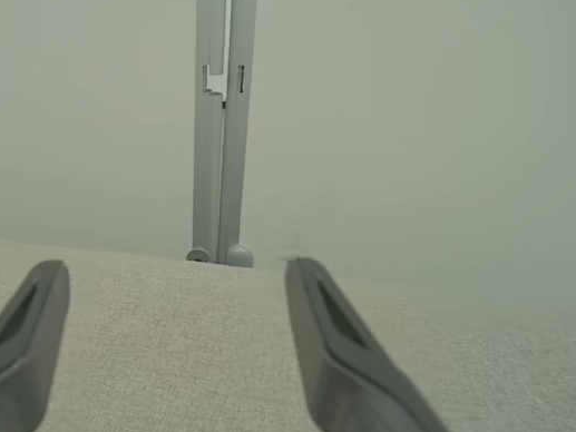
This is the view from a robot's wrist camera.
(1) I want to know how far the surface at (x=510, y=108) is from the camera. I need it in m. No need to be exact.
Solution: 0.74 m
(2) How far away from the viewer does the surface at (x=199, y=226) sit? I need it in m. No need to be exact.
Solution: 0.81 m
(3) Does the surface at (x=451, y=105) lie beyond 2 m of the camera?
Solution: no
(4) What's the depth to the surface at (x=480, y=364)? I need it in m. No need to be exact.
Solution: 0.40 m
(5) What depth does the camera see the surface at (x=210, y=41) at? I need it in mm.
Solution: 715 mm
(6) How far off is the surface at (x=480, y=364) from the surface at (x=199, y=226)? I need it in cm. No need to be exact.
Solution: 49 cm
